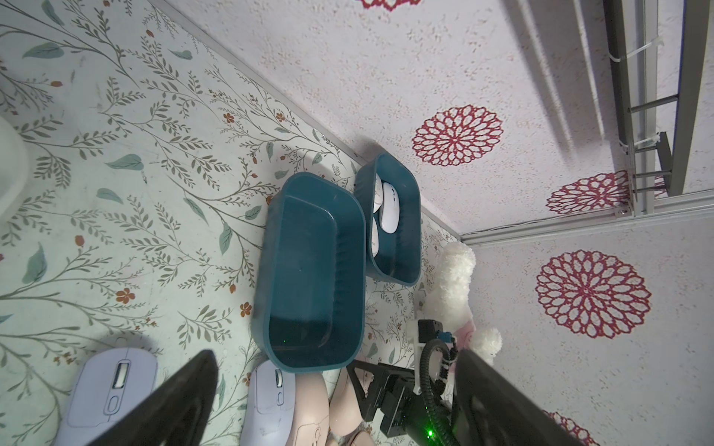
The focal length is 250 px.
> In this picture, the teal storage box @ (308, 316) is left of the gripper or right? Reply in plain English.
The side of the gripper that the teal storage box @ (308, 316) is on is the left.
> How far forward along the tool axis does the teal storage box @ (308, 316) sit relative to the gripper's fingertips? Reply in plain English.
Measured along the approach axis, the fingertips are short of the teal storage box @ (308, 316) by 22.3 cm.
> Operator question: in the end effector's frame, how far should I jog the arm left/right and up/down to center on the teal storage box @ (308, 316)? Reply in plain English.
To center the teal storage box @ (308, 316) on the tool axis, the gripper moves 4.8 cm left and 21.4 cm down.
